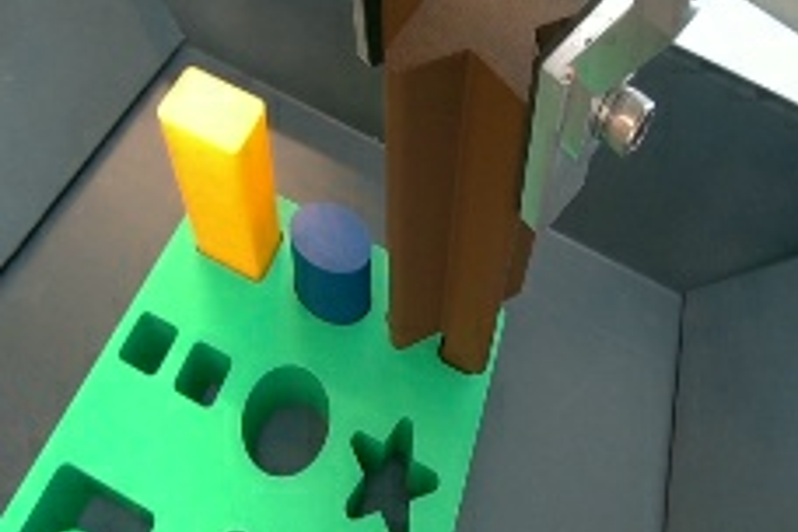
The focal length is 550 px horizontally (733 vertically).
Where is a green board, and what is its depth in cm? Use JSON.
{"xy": [211, 488], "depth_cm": 30.7}
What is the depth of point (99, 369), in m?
0.329
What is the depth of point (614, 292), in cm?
46.4
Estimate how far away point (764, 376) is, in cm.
38.2
